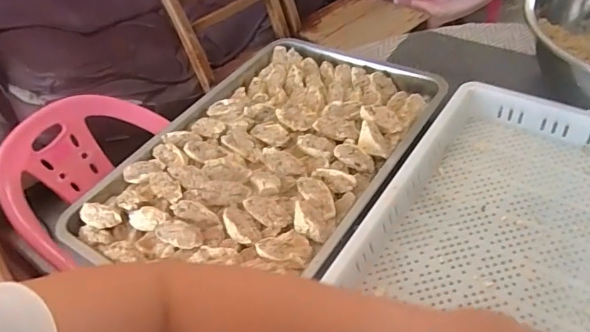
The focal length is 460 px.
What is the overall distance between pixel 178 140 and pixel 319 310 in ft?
1.374

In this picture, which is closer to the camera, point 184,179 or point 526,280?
point 526,280

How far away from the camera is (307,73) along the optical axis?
2.565 ft

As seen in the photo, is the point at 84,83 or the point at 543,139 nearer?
the point at 543,139

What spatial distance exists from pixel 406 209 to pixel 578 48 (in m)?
0.427

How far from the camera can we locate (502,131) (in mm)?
653

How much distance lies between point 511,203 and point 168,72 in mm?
1232

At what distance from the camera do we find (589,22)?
2.397 ft

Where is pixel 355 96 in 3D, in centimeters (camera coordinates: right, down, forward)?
(9.8, -10.9, 72.2)

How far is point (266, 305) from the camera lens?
345mm

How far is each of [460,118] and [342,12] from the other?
1191 millimetres

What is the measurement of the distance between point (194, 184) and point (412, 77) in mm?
378

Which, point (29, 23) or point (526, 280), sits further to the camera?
point (29, 23)

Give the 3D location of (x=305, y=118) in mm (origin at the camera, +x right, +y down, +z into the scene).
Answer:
(16, -70, 683)

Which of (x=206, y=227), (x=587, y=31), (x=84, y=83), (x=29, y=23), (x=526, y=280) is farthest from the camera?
(x=29, y=23)

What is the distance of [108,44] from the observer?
5.396 ft

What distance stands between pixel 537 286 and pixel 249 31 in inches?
53.37

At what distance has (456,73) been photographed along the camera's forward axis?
843mm

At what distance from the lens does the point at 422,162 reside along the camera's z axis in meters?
0.583

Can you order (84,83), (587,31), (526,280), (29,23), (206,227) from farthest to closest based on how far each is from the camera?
(29,23) → (84,83) → (587,31) → (206,227) → (526,280)

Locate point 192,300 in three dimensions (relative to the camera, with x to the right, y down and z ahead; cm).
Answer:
(-7.3, 9.8, 33.8)

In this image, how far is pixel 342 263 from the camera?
1.654 ft

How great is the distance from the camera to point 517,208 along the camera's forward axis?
554mm
